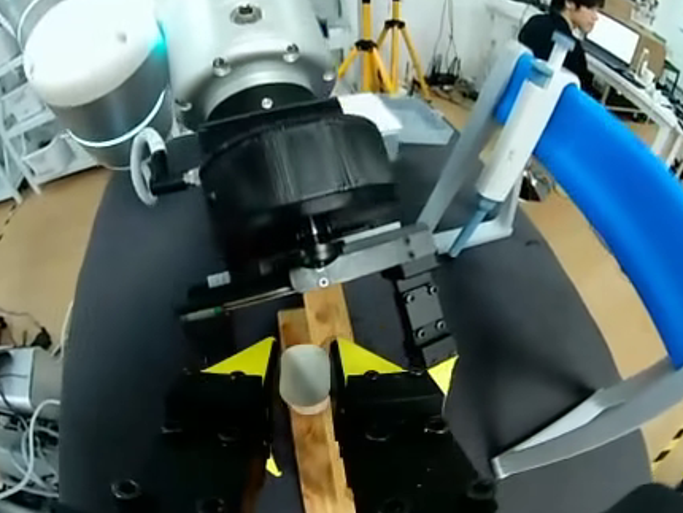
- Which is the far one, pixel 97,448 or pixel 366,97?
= pixel 366,97
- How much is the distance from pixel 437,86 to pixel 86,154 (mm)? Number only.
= 2601
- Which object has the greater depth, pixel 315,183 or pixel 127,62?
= pixel 127,62
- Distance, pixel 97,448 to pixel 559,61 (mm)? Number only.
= 563
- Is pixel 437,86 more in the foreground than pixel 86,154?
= Nope.
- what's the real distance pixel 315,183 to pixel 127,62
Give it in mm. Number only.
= 171
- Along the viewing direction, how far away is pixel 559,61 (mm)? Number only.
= 168
